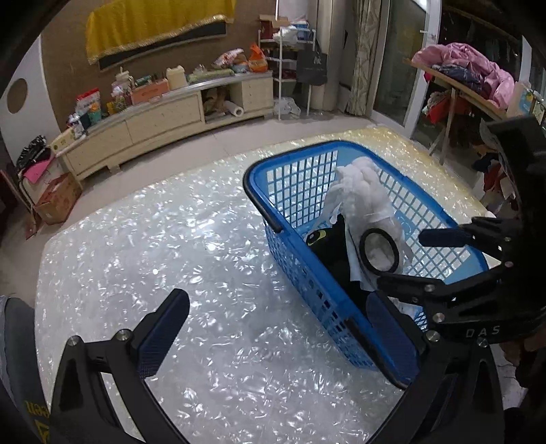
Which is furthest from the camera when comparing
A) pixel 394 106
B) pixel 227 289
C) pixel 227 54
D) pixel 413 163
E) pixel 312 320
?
pixel 394 106

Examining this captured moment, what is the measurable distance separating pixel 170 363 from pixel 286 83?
6.599 feet

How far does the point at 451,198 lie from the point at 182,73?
5.283 ft

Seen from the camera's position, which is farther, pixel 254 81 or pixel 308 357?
pixel 254 81

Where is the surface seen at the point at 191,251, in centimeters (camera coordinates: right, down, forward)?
(-13.2, 3.5, 30.7)

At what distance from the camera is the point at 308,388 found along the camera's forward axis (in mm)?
191

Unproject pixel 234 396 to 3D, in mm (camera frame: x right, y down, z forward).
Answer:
(-48, 196, 183)

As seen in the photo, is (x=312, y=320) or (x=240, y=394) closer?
(x=240, y=394)

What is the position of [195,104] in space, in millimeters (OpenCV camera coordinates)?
(-578, -896, 1234)

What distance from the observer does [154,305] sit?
0.815 feet

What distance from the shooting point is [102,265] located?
0.913 ft

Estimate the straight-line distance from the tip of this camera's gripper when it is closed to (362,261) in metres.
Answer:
0.103

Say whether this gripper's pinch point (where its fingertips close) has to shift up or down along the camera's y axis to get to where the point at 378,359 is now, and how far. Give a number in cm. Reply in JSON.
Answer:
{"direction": "down", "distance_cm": 4.9}

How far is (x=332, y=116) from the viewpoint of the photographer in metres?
1.766

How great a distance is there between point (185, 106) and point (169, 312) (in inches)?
61.36

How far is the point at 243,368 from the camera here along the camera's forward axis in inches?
8.17

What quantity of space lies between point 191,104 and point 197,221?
1322 millimetres

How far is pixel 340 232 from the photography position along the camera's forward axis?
0.226m

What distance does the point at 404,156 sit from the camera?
0.518m

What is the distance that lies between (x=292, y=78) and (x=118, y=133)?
4.556ft

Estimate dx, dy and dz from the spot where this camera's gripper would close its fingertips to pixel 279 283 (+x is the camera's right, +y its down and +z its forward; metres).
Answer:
(0.006, 0.040, 0.149)

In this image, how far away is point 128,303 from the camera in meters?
0.244

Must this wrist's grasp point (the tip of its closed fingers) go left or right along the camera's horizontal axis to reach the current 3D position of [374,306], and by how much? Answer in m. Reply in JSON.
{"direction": "right", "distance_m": 0.053}

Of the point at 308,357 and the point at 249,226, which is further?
the point at 249,226

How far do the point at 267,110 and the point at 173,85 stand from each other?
2.704 ft

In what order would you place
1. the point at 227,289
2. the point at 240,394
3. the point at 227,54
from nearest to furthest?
the point at 240,394 < the point at 227,289 < the point at 227,54

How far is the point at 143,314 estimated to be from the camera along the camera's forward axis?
0.780 ft
